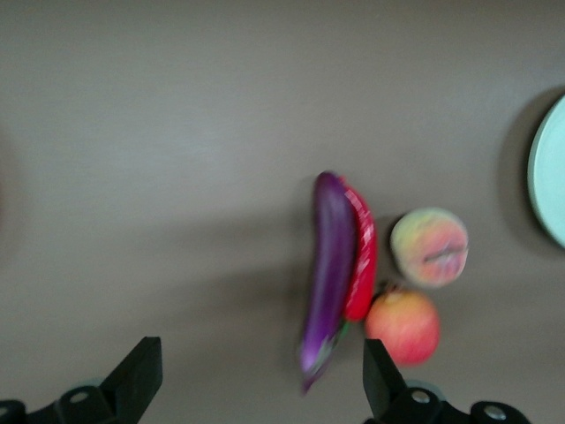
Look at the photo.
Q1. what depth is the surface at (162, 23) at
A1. Its depth is about 34.3 centimetres.

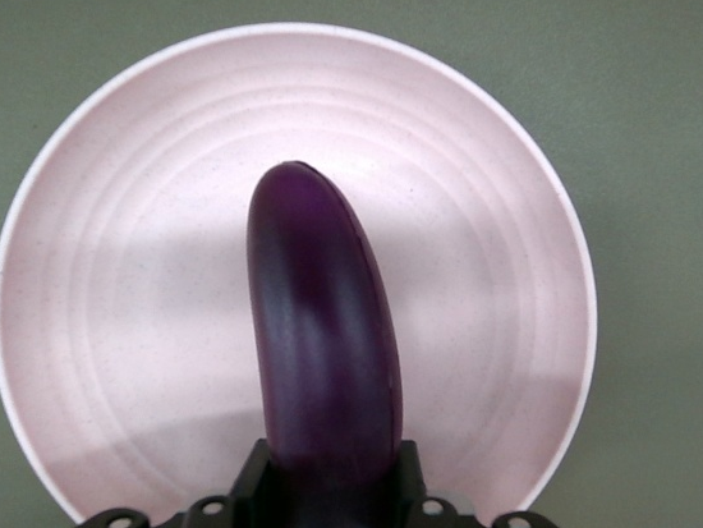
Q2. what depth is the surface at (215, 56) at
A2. Its depth is about 15.9 centimetres.

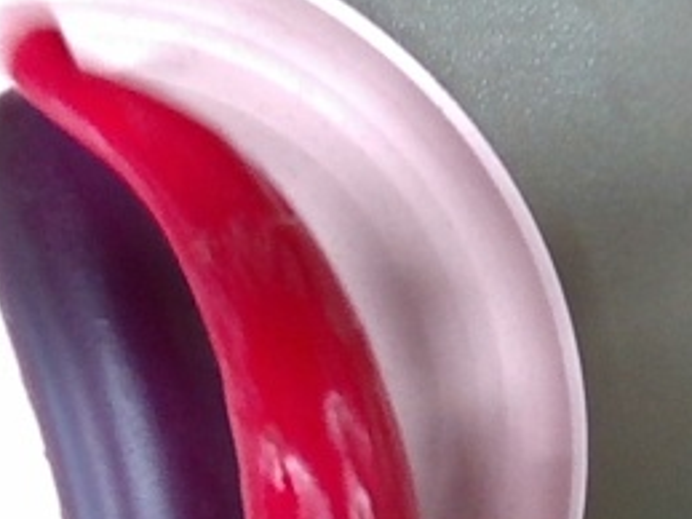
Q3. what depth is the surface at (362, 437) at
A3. Its depth is about 13.9 centimetres.

